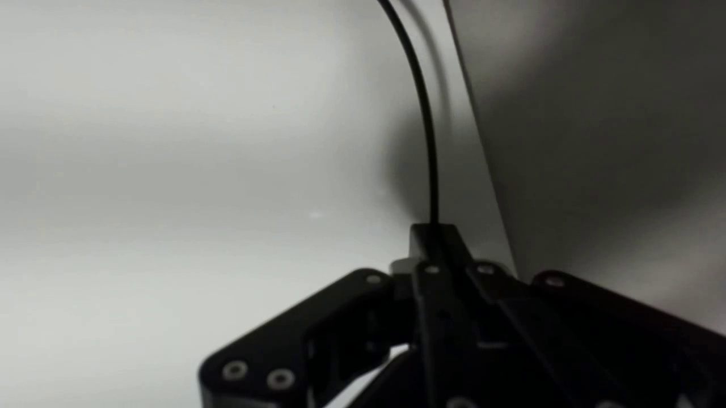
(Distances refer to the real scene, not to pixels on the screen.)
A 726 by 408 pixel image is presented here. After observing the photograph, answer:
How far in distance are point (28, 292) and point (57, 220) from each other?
4.0 cm

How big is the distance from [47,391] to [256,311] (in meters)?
0.12

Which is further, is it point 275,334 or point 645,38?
point 645,38

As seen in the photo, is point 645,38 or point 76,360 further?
point 76,360

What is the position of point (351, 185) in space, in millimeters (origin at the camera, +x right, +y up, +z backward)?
(-6, 10, -196)

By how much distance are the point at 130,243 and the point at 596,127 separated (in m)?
0.23

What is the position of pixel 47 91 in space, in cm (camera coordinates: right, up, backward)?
(-16.3, 5.9, -21.4)

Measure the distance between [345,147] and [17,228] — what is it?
6.84 inches

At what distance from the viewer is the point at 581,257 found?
7.23 inches

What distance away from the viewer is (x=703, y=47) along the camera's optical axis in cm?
18.2

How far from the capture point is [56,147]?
21.3 cm

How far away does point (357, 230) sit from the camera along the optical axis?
0.20 metres

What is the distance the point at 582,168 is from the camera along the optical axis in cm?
18.5

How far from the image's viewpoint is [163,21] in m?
0.21

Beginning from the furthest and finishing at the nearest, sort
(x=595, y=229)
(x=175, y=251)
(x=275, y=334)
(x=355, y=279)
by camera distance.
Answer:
(x=175, y=251) > (x=595, y=229) > (x=355, y=279) > (x=275, y=334)

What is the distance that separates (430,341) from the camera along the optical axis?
8.8 centimetres

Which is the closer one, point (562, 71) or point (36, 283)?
point (562, 71)

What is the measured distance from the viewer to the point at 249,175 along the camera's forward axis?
201mm

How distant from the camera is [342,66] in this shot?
0.651 ft

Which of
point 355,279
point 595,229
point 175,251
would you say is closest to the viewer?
point 355,279

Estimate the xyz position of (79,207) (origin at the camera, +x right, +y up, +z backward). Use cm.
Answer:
(-14.4, -0.1, -21.0)

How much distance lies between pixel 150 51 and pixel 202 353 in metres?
0.15

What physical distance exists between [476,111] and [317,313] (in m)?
0.13
